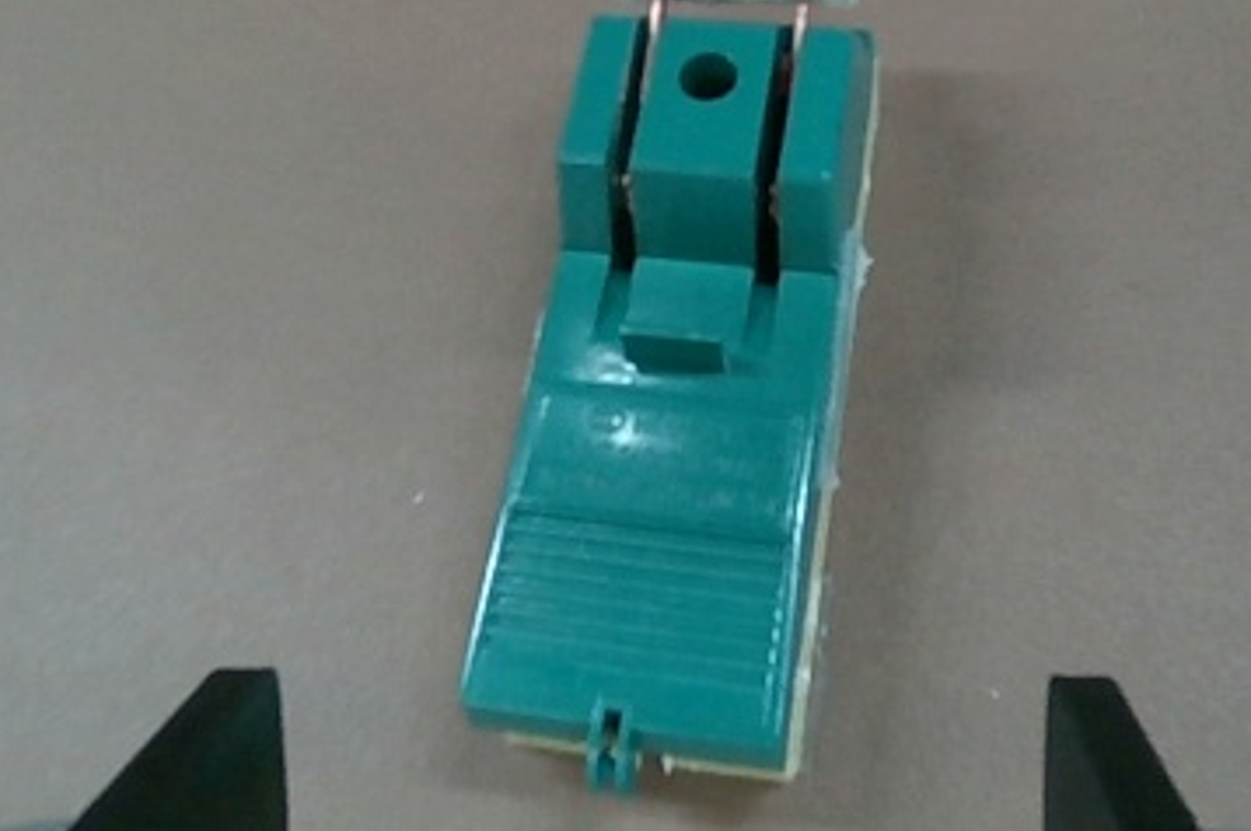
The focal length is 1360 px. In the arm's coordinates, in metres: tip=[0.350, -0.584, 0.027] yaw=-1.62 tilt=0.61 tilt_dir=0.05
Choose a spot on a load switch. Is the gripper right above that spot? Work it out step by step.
Load switch: at (686, 403)
Spot straight below the gripper: (677, 774)
Offset right in the image ≈ 0.002 m
Offset up in the image ≈ 0.048 m
Image right, in the arm's axes = (cos(yaw), sin(yaw)) = (cos(-1.62), sin(-1.62)) = (-0.049, -0.999)
Image up, in the arm's axes = (-sin(yaw), cos(yaw)) = (0.999, -0.049)
Move = offset right * image right + offset up * image up = 0.002 * (-0.049, -0.999) + 0.048 * (0.999, -0.049) = (0.048, -0.004) m
Goal = tip + move = (0.350, -0.584) + (0.048, -0.004) = (0.398, -0.588) m
Length of the move = sqrt(0.048^2 + (-0.004)^2) = 0.048 m
Lined up (within 0.02 m)? 0.048 >= 0.02, so no
